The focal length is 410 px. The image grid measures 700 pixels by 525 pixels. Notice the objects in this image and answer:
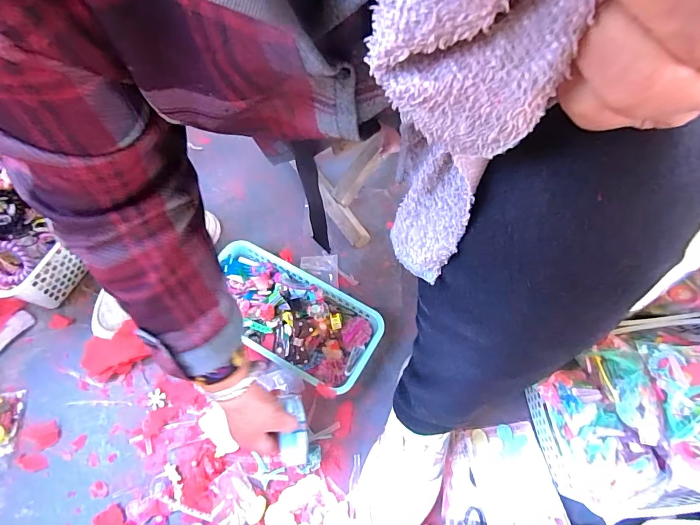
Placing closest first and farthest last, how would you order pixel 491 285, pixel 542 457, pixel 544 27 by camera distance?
pixel 544 27, pixel 491 285, pixel 542 457

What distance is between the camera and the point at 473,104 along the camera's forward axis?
0.381ft

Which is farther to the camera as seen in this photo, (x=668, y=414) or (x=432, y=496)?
(x=432, y=496)

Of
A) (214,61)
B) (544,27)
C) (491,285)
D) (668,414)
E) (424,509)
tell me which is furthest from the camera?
(424,509)

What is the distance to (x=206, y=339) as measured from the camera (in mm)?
372

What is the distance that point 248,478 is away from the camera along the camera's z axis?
49.6 cm

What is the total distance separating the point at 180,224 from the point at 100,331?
1.128 ft

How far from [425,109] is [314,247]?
1.829 ft

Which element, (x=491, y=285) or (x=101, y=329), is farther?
(x=101, y=329)

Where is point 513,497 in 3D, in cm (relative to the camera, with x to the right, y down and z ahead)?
(20.3, 29.2, 48.6)

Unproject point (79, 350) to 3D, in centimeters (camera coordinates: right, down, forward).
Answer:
(-39.0, 12.9, 58.9)

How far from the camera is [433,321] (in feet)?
0.888

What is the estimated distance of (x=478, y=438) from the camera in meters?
0.525

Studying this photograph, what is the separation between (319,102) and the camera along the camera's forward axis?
20.4 cm

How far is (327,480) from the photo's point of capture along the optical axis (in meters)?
0.502

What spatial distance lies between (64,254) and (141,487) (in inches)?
13.16

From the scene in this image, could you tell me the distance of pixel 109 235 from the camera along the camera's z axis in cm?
30.4

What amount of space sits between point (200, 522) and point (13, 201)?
48.2 centimetres

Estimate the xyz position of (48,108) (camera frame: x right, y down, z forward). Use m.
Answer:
(-0.151, -0.076, 0.212)

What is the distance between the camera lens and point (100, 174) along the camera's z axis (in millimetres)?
263

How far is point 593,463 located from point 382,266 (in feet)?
1.237

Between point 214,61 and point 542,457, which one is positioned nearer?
point 214,61

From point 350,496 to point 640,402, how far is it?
13.49 inches
